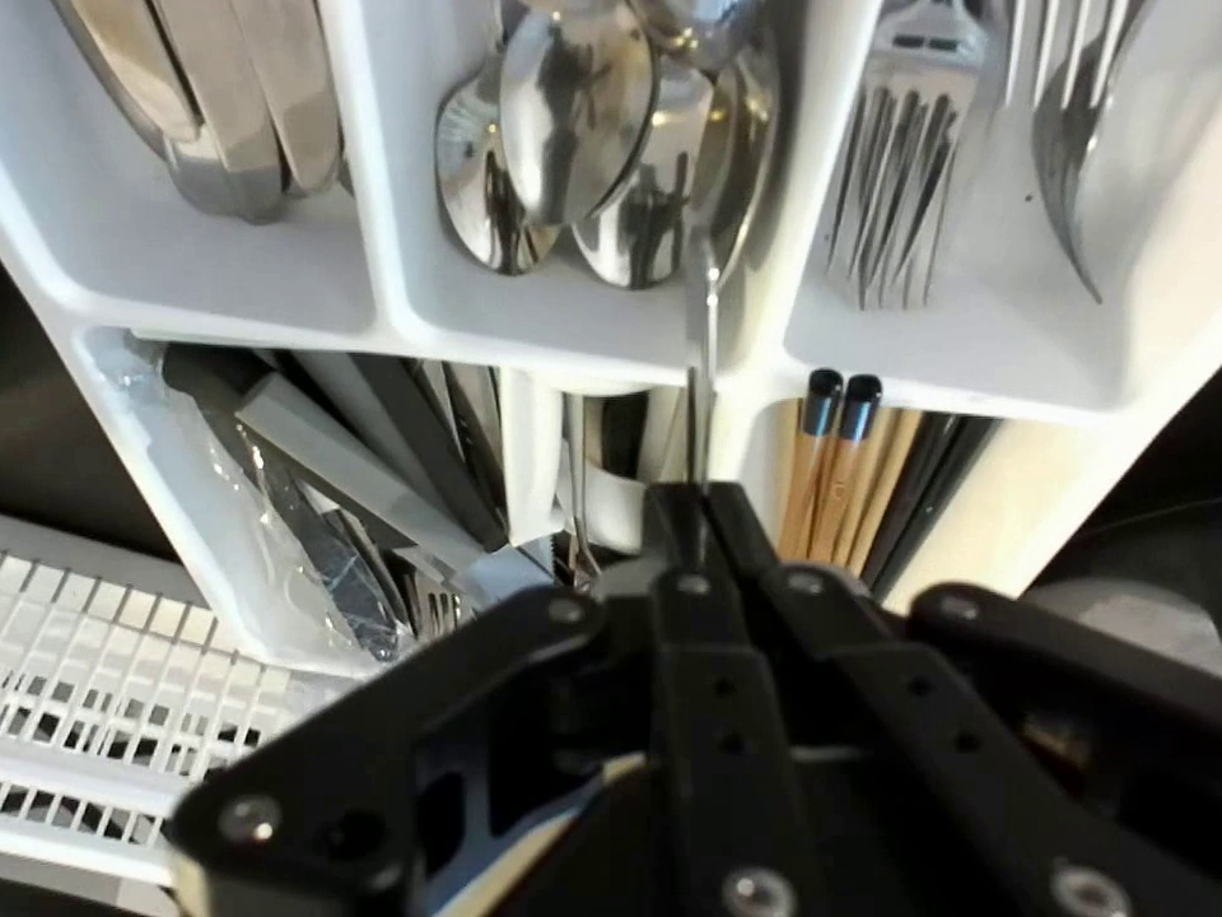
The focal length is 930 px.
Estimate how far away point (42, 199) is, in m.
0.224
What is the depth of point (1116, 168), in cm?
21.2
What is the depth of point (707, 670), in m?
0.100
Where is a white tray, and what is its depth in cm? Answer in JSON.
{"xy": [15, 685], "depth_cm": 39.5}
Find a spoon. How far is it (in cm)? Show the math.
Position in the image: (575, 71)
Edge pixels: (500, 119), (651, 111)
Span in pixels = √((651 − 500)² + (119 − 111)²) = 151 px
Physical span ≈ 3.2 cm
Distance = focal length × physical span ÷ span in pixels = 930 × 3.2 ÷ 151 = 19.7 cm
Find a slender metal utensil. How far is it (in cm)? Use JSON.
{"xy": [626, 237], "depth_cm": 21.9}
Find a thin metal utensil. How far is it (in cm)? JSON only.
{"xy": [927, 59], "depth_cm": 19.3}
